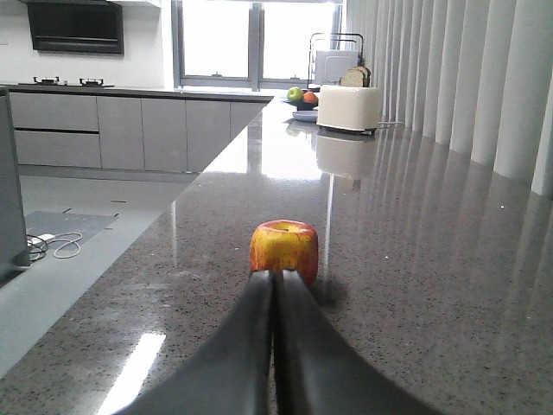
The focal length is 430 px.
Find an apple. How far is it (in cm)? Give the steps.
Position in the image: (284, 250)
Endpoints: (251, 241), (318, 257)
Size in the image = √((318 - 251)² + (257 - 241)²) = 69 px
Real size ≈ 6.5 cm
Distance = focal length × real size / size in the image = 430 × 6.5 / 69 = 40.5 cm
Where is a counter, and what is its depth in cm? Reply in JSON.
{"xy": [431, 293], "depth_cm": 41.8}
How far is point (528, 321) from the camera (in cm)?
37.6
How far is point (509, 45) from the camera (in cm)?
98.0
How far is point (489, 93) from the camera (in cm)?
105.4
